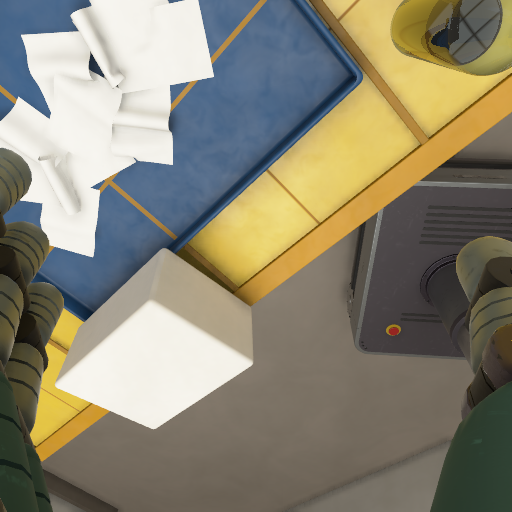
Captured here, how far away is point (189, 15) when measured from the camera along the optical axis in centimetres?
49.3

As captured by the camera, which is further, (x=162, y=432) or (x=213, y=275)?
(x=162, y=432)

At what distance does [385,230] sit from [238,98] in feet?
2.391

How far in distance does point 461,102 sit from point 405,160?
9.8 cm

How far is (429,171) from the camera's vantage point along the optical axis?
56.9 centimetres

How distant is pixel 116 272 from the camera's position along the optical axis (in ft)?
2.309

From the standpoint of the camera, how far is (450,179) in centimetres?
106.3

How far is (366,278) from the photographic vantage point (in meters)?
1.224

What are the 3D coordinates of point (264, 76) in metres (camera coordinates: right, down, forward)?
(0.011, -0.237, 0.523)

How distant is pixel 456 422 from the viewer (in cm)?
193.4

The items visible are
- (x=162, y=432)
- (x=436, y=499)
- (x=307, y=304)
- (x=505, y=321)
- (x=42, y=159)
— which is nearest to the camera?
(x=436, y=499)

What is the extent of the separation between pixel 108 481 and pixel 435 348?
2.161 metres

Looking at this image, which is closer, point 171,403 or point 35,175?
point 35,175

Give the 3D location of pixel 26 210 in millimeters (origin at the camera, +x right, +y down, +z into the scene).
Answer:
(-378, -75, 653)

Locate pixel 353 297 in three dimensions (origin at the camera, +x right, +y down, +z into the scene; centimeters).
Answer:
(36.1, 15.4, 146.5)

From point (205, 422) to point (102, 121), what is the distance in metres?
1.858

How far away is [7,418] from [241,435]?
7.226 feet

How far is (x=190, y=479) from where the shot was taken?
2.363 meters

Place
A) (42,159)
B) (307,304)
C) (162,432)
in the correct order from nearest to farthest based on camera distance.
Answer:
(42,159), (307,304), (162,432)

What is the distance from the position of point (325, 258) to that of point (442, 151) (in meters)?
0.977

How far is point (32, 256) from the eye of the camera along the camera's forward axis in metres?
0.184

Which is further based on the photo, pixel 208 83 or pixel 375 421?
pixel 375 421

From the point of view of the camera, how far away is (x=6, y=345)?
138 millimetres
